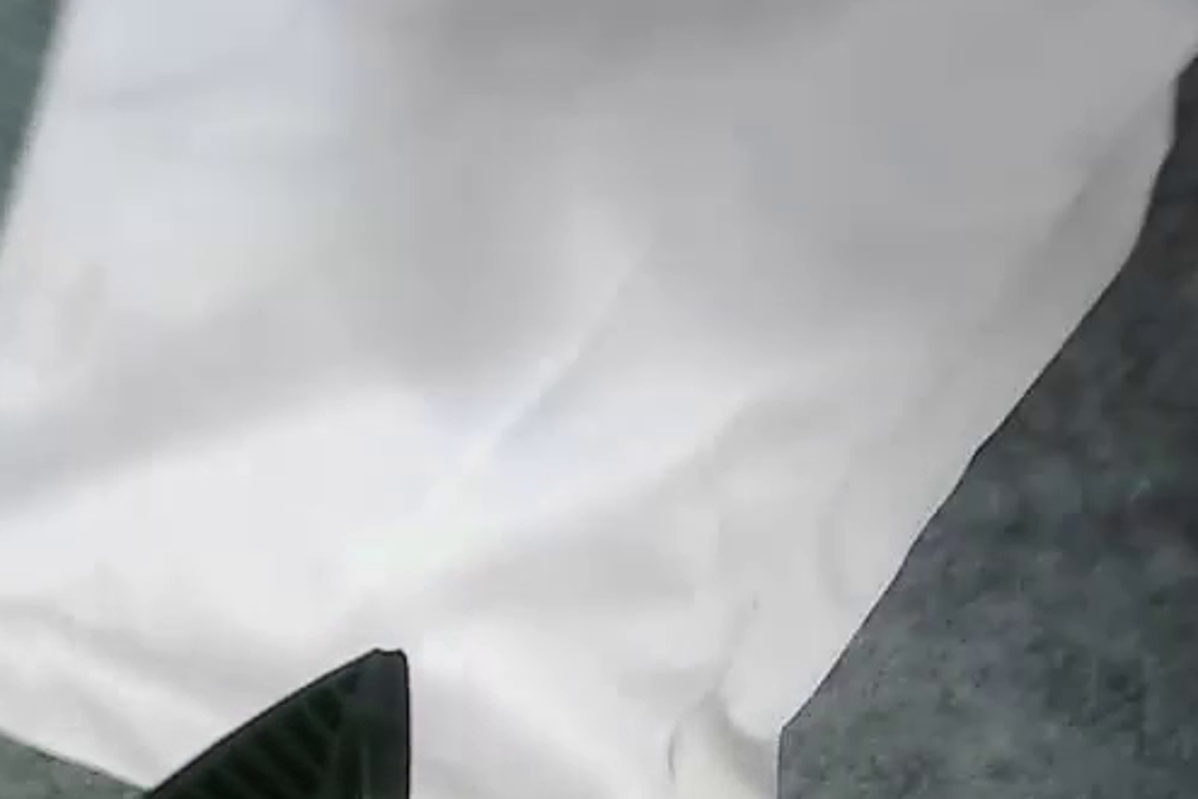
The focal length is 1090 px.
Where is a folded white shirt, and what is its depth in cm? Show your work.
Position in the image: (514, 393)
Opposite edges: (28, 144), (944, 500)
Apparent size = √((944 - 28)² + (500 - 144)²) = 983 px
Real size ≈ 16.4 cm
Depth = focal length · real size / apparent size = 1090 · 16.4 / 983 = 18.2 cm
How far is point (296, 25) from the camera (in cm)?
17.3
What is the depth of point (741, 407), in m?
0.182
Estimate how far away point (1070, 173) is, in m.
0.163
